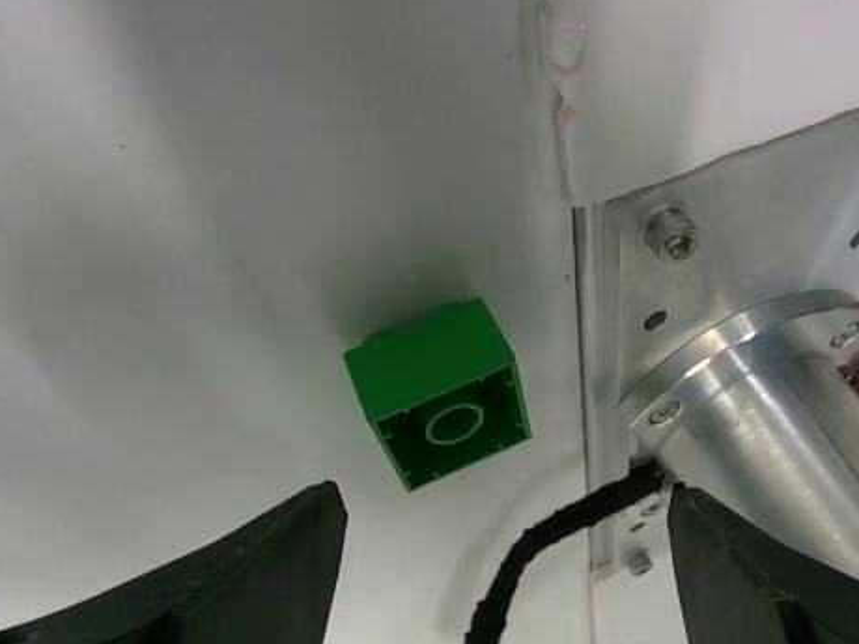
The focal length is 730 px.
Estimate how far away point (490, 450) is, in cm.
16.8
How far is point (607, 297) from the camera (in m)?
0.168
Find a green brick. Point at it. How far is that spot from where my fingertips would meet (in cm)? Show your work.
Where the fingertips would meet: pixel (504, 501), depth ≈ 14.9 cm
Green brick: pixel (439, 394), depth ≈ 14.4 cm
Ahead = object depth - fingertip depth = 14.4 - 14.9 = -0.5 cm
Right of the fingertips ≈ -1.2 cm
Down from the fingertips ≈ -2.1 cm
Distance = sqrt(ahead^2 + right^2 + down^2) = sqrt((-0.5)^2 + (-1.2)^2 + (-2.1)^2) = 2.5 cm
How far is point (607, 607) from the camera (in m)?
0.349
